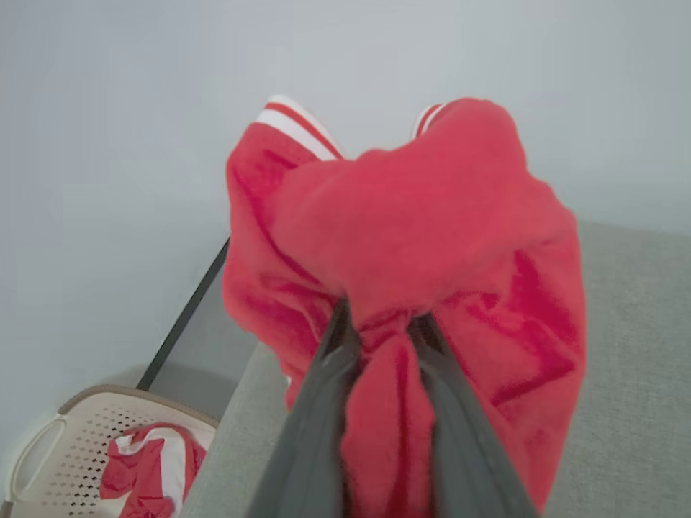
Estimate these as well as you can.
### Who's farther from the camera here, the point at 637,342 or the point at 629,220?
the point at 629,220

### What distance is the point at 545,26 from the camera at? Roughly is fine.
289 millimeters

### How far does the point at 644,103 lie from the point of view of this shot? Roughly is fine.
299 millimeters

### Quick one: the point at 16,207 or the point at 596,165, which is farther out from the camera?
the point at 16,207

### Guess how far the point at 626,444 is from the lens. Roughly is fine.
211 millimeters

